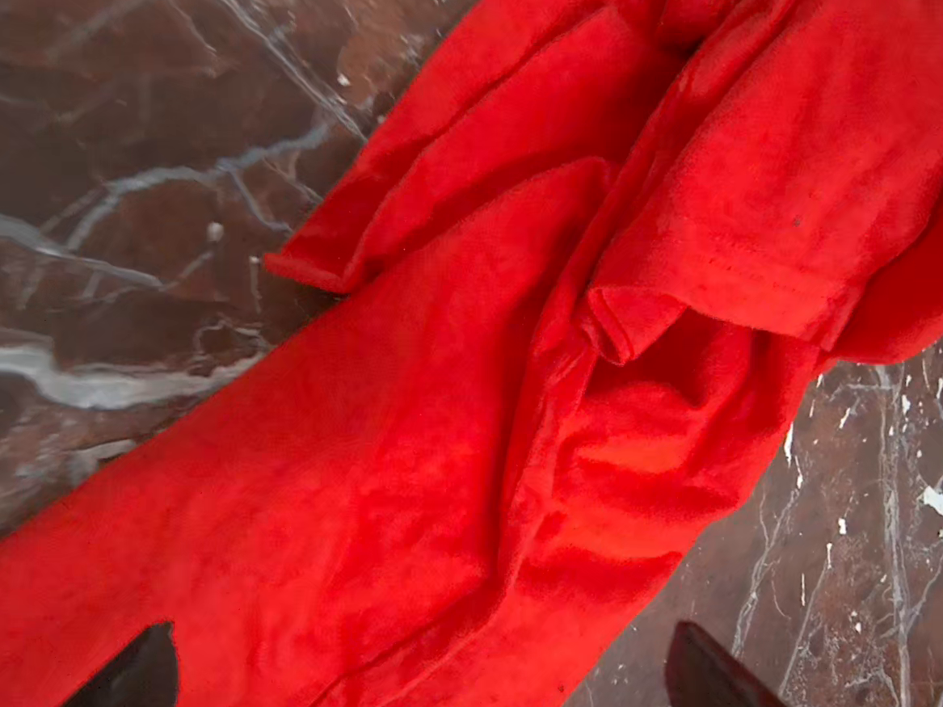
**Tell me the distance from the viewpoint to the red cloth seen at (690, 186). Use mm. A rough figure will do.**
The distance from the camera to the red cloth seen at (690, 186) comes out to 155 millimetres.

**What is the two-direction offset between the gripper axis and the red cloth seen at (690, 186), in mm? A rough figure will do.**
The in-plane displacement between the gripper axis and the red cloth seen at (690, 186) amounts to 78 millimetres to the right and 56 millimetres up.

